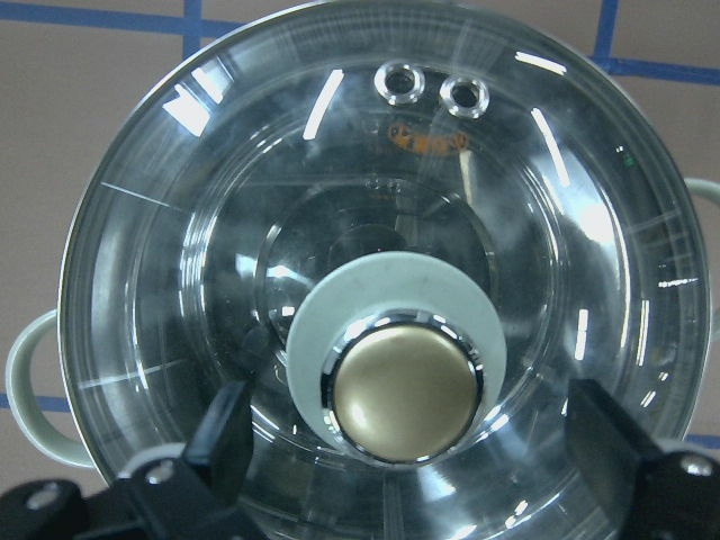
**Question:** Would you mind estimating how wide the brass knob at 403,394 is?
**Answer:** 3.8 cm.

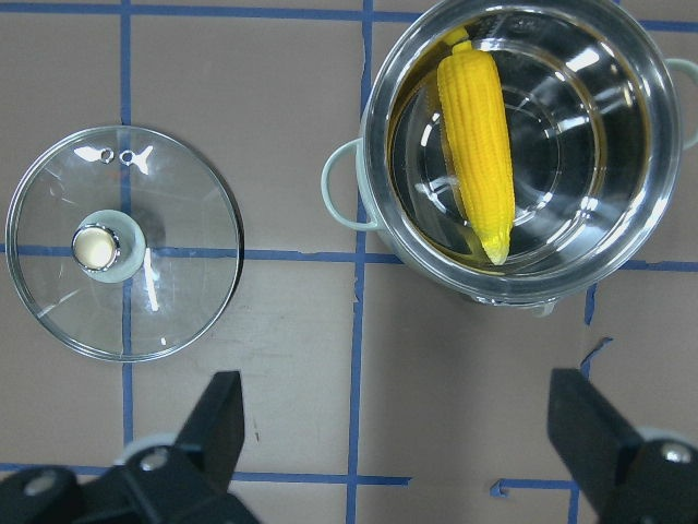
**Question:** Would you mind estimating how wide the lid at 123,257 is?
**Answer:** 24.1 cm.

